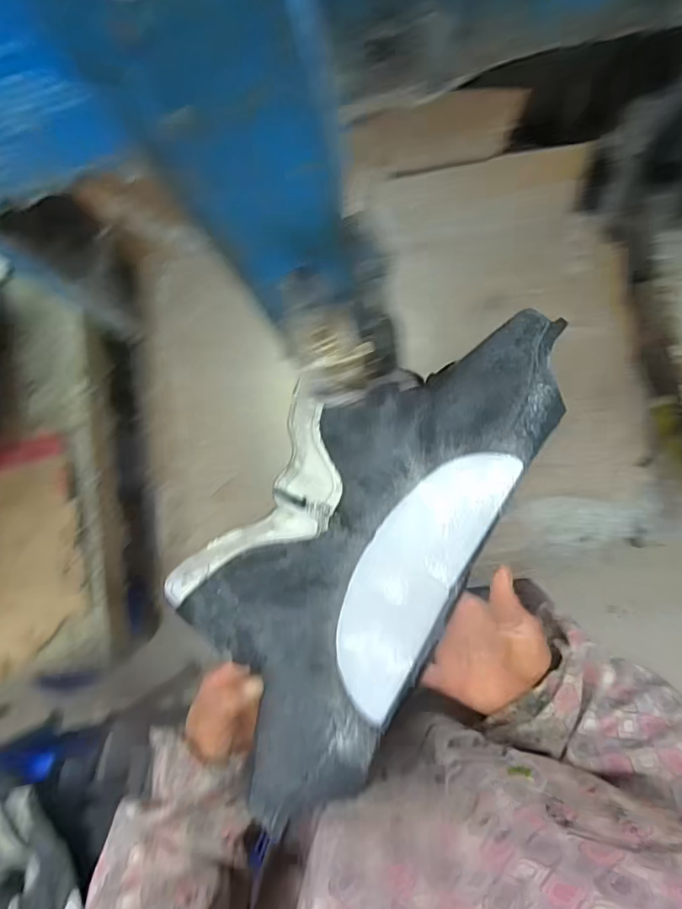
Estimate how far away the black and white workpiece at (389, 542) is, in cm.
38.9
